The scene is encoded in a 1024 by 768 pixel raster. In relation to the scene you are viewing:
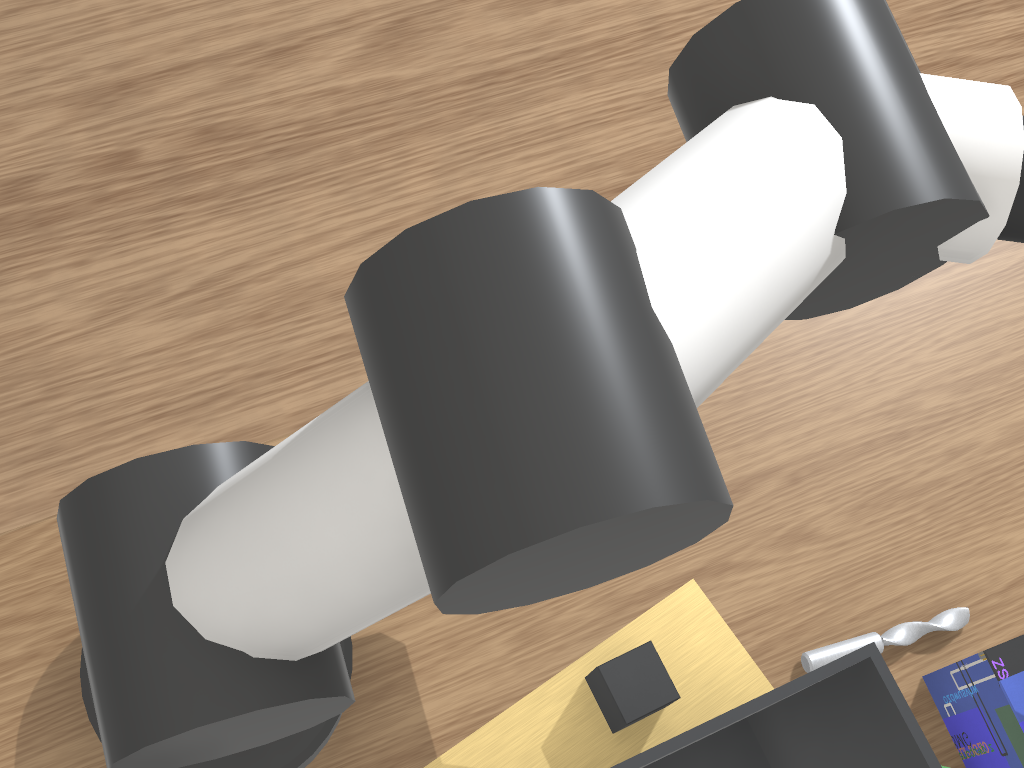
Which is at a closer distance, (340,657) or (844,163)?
(844,163)

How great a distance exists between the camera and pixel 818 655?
717mm

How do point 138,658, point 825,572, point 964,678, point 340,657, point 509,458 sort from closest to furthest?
point 509,458 → point 138,658 → point 340,657 → point 964,678 → point 825,572

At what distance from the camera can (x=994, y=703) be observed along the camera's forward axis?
0.672 meters

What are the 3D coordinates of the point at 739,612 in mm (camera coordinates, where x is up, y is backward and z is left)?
(-125, -732, -124)

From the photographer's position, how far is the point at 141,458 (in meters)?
0.522

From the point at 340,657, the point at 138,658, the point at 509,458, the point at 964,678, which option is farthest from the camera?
the point at 964,678

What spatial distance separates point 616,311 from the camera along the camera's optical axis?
0.408m

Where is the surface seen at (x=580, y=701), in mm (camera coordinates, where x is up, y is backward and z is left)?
(-166, -700, -36)

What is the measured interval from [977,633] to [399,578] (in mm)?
425

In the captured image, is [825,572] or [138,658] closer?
[138,658]

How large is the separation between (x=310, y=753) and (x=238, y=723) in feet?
0.465

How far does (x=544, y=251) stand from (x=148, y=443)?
1.244 m

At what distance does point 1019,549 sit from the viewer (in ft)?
2.530

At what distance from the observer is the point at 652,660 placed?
2.233 ft

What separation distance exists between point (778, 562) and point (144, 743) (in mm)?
382

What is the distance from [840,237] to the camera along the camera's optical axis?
19.91 inches

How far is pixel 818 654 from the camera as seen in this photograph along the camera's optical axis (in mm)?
717

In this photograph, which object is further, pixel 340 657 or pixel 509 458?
pixel 340 657

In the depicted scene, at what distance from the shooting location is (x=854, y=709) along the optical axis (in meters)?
0.584

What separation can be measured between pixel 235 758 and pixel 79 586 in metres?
0.149

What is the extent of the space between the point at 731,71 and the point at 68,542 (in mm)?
324

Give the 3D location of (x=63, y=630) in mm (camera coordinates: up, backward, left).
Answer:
(-124, -676, 226)
